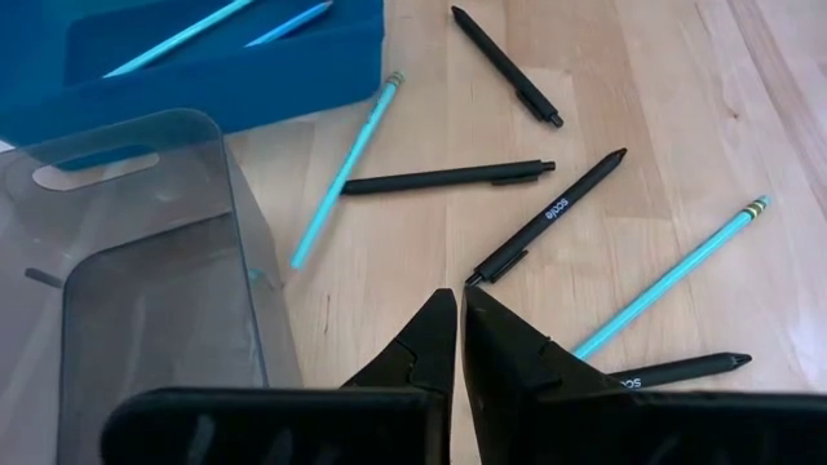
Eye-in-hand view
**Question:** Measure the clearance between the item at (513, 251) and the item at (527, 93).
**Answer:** 3.8 cm.

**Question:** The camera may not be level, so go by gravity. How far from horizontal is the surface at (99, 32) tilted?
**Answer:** 0 degrees.

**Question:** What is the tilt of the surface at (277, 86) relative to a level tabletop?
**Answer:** 87 degrees.

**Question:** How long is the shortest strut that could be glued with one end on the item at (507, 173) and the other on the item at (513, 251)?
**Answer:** 1.8 cm.

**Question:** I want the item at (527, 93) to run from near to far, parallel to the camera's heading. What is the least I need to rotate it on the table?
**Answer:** 25 degrees.

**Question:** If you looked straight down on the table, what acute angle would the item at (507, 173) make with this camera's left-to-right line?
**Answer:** 5 degrees.

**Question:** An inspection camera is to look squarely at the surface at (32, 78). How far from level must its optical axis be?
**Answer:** 2 degrees.

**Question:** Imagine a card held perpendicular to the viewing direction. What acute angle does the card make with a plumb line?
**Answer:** 63 degrees.

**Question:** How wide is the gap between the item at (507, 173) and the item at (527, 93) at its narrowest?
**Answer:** 3.4 cm.

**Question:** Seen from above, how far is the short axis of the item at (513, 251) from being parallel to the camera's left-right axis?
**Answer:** 52 degrees.

